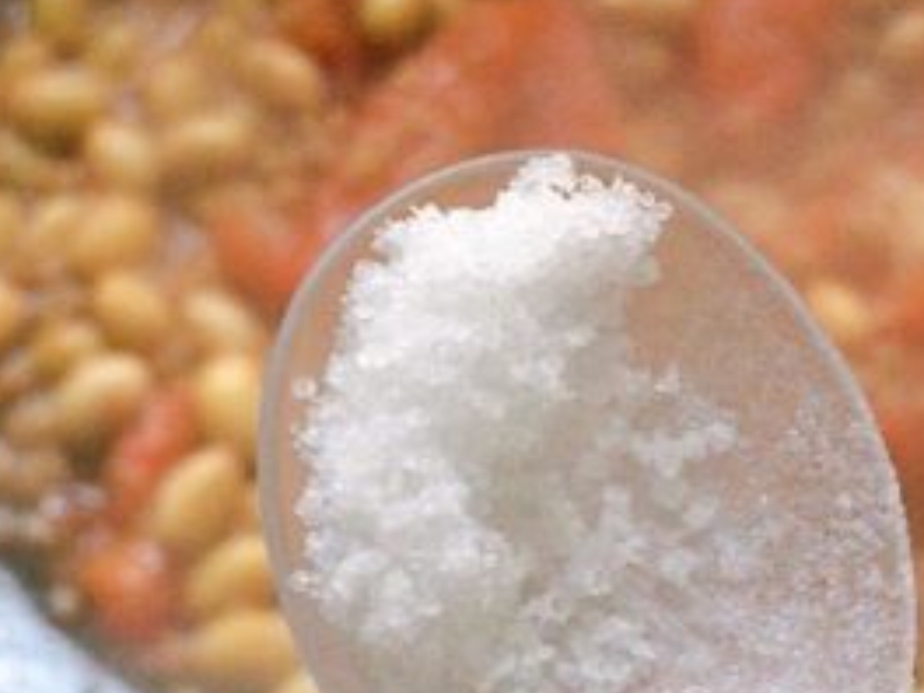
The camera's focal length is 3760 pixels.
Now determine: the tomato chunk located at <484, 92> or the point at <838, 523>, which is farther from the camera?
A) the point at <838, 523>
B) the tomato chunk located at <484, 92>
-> B
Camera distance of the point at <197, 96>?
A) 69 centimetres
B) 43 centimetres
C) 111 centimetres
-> B
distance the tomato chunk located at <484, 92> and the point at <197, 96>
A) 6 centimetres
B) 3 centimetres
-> B
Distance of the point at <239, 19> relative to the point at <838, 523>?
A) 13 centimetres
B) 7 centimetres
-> A
